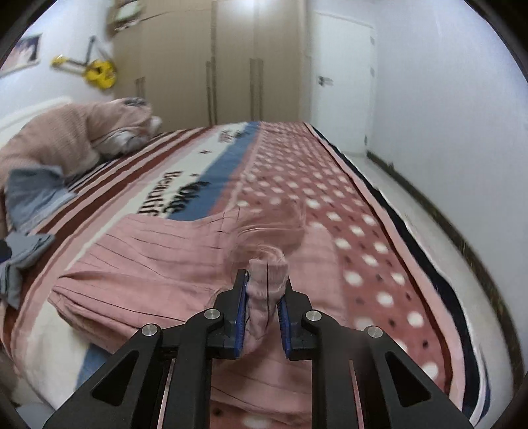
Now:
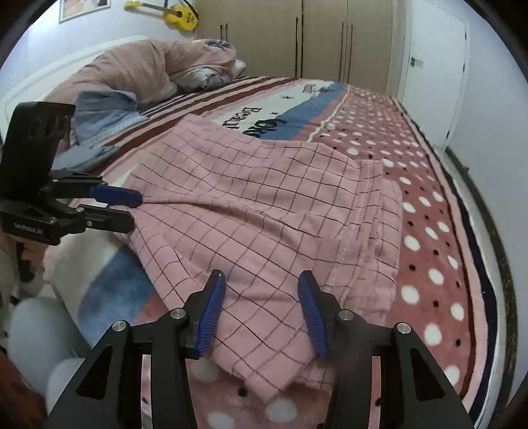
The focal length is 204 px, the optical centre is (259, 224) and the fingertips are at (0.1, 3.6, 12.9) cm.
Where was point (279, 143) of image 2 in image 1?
[205, 219]
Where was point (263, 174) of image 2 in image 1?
[197, 253]
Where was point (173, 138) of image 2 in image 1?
[114, 230]
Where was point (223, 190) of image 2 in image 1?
[165, 275]
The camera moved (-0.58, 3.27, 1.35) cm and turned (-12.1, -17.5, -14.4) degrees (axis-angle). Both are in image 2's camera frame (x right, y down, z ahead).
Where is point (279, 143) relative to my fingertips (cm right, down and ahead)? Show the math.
In image 1: (205, 219)
Lens distortion: too large to triangulate
Depth ≈ 19.5 cm
Right of the camera ≈ 2.0 cm
Down from the camera ≈ -8.3 cm
Offset = (right, down, depth) - fingertips = (2.0, -8.3, 19.5) - (0.1, 3.6, 12.9) = (1.9, -11.9, 6.6) cm
Between the fingers? no
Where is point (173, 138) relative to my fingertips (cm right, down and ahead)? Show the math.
In image 1: (114, 230)
Lens distortion: too large to triangulate
Depth ≈ 20.9 cm
Right of the camera ≈ -10.1 cm
Down from the camera ≈ -10.1 cm
Offset = (right, down, depth) - fingertips = (-10.1, -10.1, 20.9) - (0.1, 3.6, 12.9) = (-10.2, -13.7, 8.0) cm
Between the fingers? no
